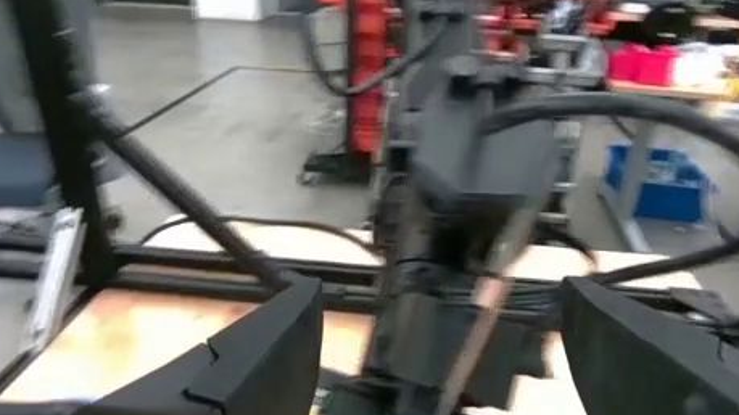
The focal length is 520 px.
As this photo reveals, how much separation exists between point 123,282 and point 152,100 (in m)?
3.323

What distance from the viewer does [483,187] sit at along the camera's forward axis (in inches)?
8.24

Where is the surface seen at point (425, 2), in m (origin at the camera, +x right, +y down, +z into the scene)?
(0.039, -0.140, 0.353)

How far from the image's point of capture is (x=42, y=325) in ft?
1.770

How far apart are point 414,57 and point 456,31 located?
3.6 centimetres

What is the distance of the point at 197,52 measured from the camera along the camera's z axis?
191.07 inches

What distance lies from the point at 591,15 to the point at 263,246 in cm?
164.4

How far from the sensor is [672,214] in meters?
2.486

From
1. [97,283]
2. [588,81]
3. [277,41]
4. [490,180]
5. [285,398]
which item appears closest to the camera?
[285,398]

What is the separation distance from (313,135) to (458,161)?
3.077 m

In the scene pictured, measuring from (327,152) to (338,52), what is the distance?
0.564 metres

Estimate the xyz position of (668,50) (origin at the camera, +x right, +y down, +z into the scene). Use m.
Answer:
(1.127, -0.590, 1.900)

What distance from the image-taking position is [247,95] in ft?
12.947

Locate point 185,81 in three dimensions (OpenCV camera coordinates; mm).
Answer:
(-1408, -973, 4048)

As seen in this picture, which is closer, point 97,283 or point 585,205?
point 97,283

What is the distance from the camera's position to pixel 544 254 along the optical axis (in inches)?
27.26

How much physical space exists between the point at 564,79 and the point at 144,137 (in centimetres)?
241.6

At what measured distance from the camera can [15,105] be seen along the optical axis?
78.25 inches

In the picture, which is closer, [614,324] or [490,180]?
[614,324]

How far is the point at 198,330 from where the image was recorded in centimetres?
56.3

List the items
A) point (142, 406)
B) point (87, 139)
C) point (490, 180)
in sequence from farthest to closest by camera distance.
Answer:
point (87, 139) > point (490, 180) > point (142, 406)

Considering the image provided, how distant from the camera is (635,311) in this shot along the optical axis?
3.31 inches

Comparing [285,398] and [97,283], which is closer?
[285,398]
